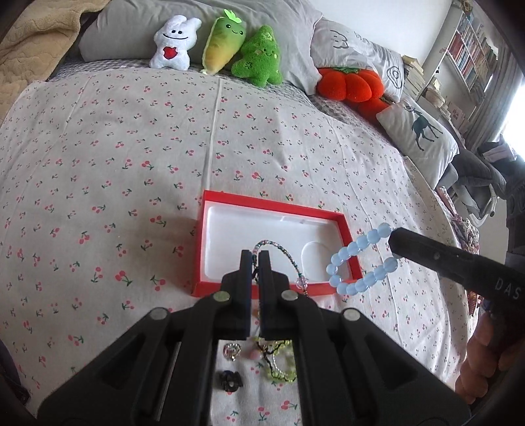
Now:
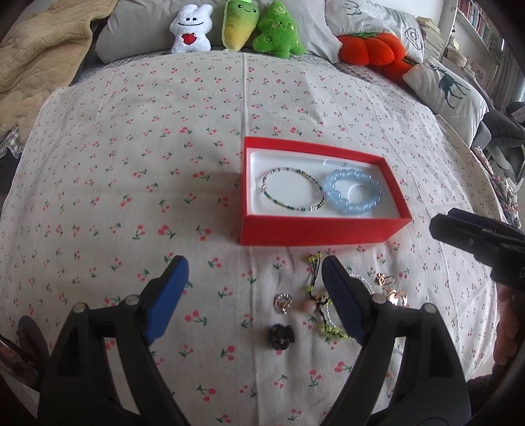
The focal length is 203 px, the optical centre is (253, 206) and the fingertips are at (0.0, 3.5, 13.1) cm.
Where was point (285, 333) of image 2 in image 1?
[234, 378]
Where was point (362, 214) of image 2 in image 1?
[312, 275]
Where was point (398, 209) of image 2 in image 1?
[350, 265]
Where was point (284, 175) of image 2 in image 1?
[240, 233]
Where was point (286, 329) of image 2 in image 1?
[235, 375]
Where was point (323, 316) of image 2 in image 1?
[269, 363]
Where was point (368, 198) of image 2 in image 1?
[321, 256]
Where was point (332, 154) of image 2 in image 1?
[291, 210]
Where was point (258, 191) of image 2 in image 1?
[212, 250]
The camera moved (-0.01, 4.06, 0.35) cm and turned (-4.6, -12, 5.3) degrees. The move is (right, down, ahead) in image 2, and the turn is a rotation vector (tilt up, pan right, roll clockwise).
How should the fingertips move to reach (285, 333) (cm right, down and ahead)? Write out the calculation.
Match in image 1: (234, 378)
Lens distortion: too large to triangulate
Estimated depth ≈ 14.1 cm
Right of the camera ≈ 2.6 cm
Down from the camera ≈ 10.4 cm
From the fingertips = (right, down, depth) − fingertips = (2.6, 10.4, 14.1) − (0.0, 3.5, 13.1) = (2.6, 6.9, 1.0) cm
Is that point where the fingertips would close? no
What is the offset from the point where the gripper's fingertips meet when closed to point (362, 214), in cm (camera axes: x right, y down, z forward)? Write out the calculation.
Match in image 1: (312, 275)
Lens distortion: too large to triangulate
Estimated depth ≈ 18.5 cm
Right of the camera ≈ 11.1 cm
Down from the camera ≈ 0.8 cm
From the fingertips = (right, down, depth) − fingertips = (11.1, 0.8, 18.5) − (0.0, 3.5, 13.1) = (11.1, -2.7, 5.4) cm
Is that point where the fingertips would close? no
